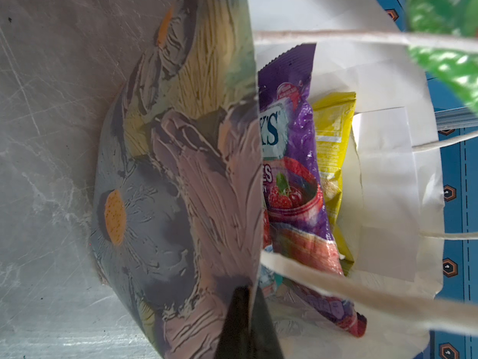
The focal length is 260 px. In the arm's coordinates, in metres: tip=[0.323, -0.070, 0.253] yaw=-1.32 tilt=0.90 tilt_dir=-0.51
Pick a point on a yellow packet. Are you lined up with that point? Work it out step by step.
Yellow packet: at (331, 135)
Going straight down, the gripper lands at: (104, 230)
Gap right in the picture ≈ 0.137 m
Gap up in the picture ≈ 0.084 m
Picture right, in the arm's axes = (cos(yaw), sin(yaw)) = (cos(-1.32), sin(-1.32)) = (0.248, -0.969)
Picture up, in the arm's axes = (-sin(yaw), cos(yaw)) = (0.969, 0.248)
Move = gap right * picture right + gap up * picture up = 0.137 * (0.248, -0.969) + 0.084 * (0.969, 0.248) = (0.115, -0.112) m
Target = tip + move = (0.323, -0.070) + (0.115, -0.112) = (0.438, -0.182) m
Length of the move = sqrt(0.115^2 + (-0.112)^2) = 0.161 m
Lined up (within 0.02 m)? 0.161 >= 0.02, so no
